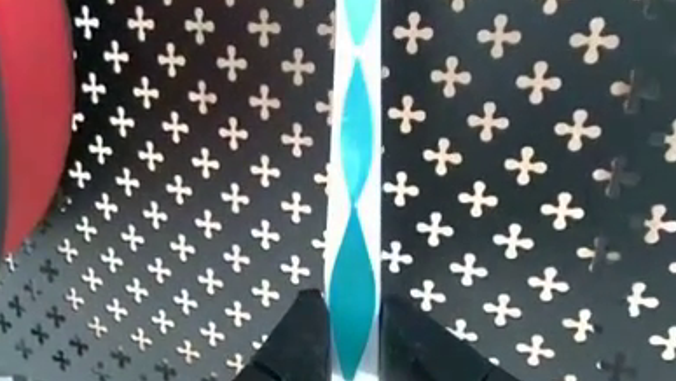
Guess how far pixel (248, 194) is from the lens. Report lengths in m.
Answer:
0.130 m
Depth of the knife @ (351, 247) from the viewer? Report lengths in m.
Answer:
0.100 m
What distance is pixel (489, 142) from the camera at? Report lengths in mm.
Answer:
110 mm
